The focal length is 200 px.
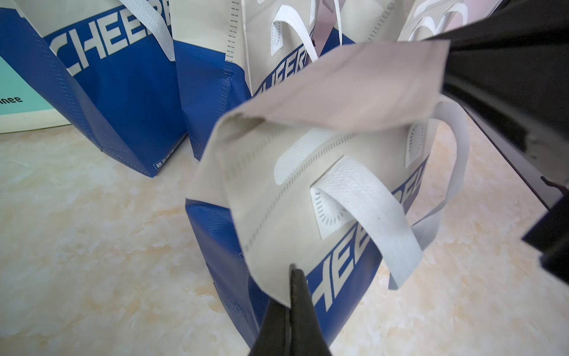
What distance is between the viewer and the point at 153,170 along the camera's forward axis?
264 millimetres

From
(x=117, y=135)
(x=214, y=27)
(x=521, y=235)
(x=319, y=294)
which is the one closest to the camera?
(x=319, y=294)

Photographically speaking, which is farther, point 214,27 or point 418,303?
point 418,303

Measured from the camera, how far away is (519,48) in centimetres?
6.4

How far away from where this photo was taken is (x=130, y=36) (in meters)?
0.178

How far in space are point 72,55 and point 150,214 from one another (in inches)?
7.74

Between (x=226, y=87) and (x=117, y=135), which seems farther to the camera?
(x=117, y=135)

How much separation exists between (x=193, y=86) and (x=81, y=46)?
0.266 feet

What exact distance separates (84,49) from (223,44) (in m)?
0.111

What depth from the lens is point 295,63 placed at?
21.2 centimetres

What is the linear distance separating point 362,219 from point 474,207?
430 millimetres

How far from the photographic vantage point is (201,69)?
0.175m

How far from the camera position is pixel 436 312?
0.930 feet

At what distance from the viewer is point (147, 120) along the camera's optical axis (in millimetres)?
227

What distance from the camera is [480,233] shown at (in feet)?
1.179

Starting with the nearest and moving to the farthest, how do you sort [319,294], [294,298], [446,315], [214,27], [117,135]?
[294,298] < [319,294] < [214,27] < [117,135] < [446,315]

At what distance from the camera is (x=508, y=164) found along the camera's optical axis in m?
0.467

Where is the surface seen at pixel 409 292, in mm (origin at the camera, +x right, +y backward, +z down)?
(179, -291, 167)

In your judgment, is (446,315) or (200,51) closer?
(200,51)

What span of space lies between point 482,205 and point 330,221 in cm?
45.6

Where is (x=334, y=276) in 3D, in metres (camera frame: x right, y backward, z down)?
(0.028, -0.115, 0.057)

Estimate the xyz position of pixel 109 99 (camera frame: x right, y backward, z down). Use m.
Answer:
(-0.164, -0.183, -0.061)

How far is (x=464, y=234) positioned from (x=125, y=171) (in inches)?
22.80
